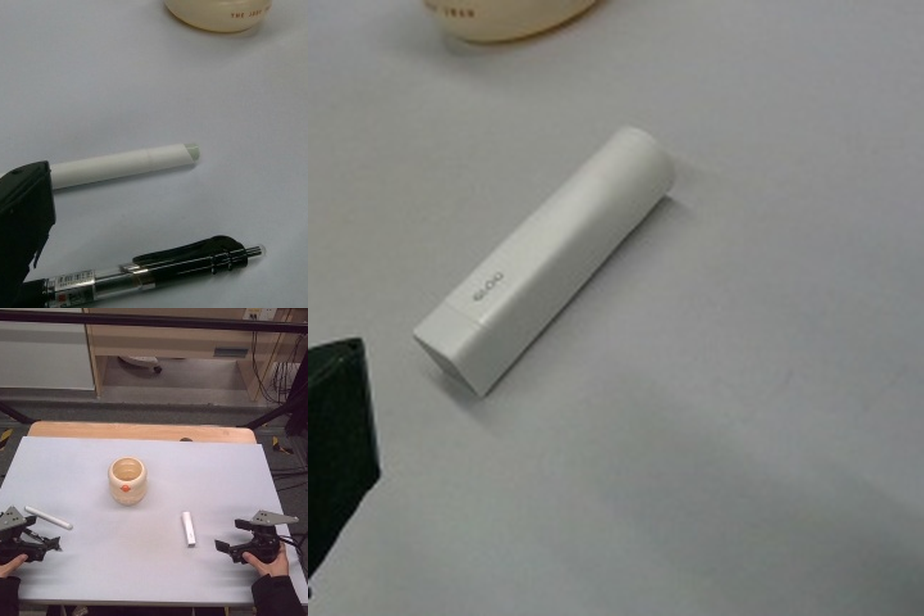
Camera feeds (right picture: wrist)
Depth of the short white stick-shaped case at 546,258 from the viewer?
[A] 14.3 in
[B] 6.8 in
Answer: B
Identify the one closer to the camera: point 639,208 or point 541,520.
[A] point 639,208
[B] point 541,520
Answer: B
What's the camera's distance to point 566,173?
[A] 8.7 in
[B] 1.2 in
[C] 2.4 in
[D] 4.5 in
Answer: A
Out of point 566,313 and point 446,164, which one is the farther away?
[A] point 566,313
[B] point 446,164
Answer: B
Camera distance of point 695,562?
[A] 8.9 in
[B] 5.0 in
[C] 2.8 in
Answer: B
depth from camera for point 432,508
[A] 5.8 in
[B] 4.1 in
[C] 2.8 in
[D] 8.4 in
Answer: A
